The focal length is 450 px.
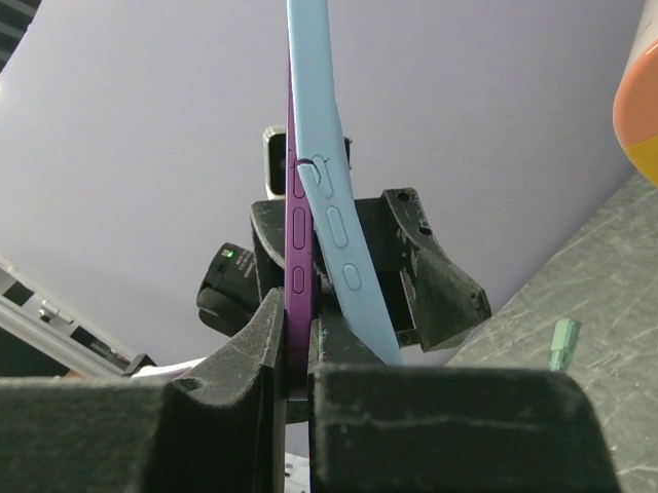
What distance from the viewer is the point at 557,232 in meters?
0.727

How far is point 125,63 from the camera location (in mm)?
684

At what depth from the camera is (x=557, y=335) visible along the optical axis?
1.926 ft

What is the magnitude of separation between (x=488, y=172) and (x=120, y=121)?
0.592 metres

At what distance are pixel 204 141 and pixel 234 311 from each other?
0.462 m

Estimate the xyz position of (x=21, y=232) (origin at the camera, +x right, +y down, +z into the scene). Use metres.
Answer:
(-0.545, -0.024, 0.777)

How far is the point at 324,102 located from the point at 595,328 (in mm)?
567

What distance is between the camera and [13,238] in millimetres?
781

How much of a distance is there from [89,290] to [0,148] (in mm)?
279

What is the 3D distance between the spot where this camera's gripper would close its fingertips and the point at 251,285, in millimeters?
184

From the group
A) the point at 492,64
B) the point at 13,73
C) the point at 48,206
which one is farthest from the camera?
the point at 48,206

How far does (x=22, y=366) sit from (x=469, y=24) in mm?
1005

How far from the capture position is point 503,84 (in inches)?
26.01

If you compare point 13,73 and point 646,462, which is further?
point 13,73

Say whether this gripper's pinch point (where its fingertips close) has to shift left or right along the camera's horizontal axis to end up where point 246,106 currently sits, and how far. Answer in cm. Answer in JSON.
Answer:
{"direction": "left", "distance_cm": 12.3}

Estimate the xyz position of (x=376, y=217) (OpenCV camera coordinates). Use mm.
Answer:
(29, -18, 276)

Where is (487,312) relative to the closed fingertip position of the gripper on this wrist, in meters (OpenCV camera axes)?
(0.071, 0.009, 0.031)

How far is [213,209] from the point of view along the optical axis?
0.747 meters

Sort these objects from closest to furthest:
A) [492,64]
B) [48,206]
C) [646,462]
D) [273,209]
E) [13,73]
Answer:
[273,209] → [646,462] → [492,64] → [13,73] → [48,206]

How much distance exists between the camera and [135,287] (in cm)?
79.7

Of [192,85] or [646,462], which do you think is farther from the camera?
[192,85]

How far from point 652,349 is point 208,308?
0.467m

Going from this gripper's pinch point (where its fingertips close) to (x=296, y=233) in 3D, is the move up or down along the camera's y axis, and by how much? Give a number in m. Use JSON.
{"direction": "up", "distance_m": 0.022}

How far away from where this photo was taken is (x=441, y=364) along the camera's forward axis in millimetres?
785

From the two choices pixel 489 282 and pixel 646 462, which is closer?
pixel 646 462

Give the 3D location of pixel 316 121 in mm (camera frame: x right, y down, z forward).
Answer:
(-4, -35, 125)

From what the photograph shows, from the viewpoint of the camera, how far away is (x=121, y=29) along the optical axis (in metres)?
0.670
